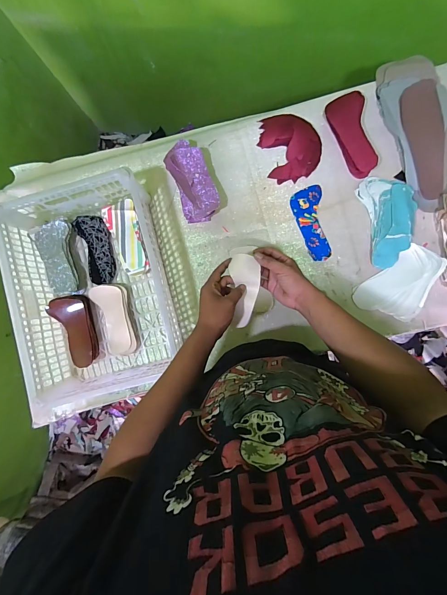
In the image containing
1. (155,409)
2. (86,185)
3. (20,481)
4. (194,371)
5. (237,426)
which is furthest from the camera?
(20,481)

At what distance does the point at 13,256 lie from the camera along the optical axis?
24.34 inches

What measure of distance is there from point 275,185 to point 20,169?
0.663 metres

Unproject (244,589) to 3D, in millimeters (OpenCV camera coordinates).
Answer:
(12, 167, 173)

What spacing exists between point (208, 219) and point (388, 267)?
1.432 feet

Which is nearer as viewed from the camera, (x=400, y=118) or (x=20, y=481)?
(x=400, y=118)

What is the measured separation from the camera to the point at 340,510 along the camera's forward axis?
204 mm

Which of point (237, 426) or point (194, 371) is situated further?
point (194, 371)

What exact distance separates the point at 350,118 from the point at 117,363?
0.801m

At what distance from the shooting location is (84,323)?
686 mm

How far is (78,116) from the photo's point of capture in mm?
1226

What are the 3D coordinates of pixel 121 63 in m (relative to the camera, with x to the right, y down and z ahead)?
(-0.352, -0.805, 0.975)

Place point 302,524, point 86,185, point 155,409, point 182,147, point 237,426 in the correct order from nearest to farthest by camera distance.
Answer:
1. point 302,524
2. point 237,426
3. point 155,409
4. point 86,185
5. point 182,147

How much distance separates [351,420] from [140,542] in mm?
213

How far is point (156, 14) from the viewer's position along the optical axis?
0.799 meters

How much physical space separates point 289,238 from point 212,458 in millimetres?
554

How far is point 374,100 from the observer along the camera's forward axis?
2.242 feet

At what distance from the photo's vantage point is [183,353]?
1.629 feet

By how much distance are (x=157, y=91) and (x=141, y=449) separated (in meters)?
1.236

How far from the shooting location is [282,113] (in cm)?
70.7

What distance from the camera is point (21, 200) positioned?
608mm

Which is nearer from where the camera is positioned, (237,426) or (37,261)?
(237,426)

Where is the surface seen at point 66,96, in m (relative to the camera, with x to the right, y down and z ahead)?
(-0.629, -0.809, 1.137)
